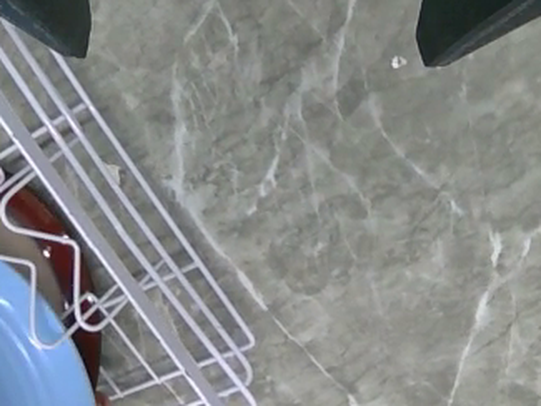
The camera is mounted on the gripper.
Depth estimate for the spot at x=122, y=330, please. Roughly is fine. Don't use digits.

forty-four centimetres

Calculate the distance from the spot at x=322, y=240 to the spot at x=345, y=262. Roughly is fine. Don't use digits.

two centimetres

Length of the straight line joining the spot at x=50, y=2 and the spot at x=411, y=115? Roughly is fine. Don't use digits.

twenty-six centimetres

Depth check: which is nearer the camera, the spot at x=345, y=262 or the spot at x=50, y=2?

the spot at x=50, y=2

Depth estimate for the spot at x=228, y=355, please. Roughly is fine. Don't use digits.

forty-three centimetres

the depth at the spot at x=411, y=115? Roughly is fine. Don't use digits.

thirty-five centimetres

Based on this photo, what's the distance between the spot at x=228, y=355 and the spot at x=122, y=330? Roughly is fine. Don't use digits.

seven centimetres

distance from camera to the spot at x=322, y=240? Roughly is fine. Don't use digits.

thirty-nine centimetres

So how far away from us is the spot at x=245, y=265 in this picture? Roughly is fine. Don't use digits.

forty centimetres

